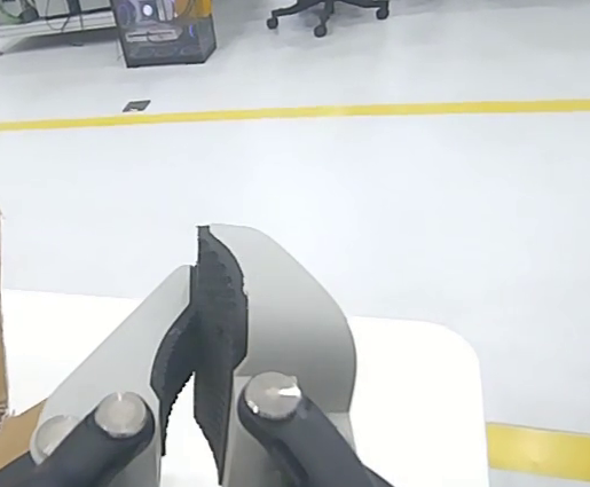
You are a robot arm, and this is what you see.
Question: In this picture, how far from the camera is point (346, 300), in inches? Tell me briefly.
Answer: The range from the camera to point (346, 300) is 57.7 inches.

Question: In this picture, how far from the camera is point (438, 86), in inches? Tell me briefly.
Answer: The range from the camera to point (438, 86) is 93.7 inches.

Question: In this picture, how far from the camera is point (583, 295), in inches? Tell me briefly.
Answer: The range from the camera to point (583, 295) is 56.0 inches.

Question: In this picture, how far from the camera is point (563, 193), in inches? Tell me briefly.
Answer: The range from the camera to point (563, 193) is 68.9 inches.

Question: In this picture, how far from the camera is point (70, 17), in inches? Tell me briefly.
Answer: The range from the camera to point (70, 17) is 128.1 inches.

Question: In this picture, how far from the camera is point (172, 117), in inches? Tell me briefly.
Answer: The range from the camera to point (172, 117) is 94.6 inches.

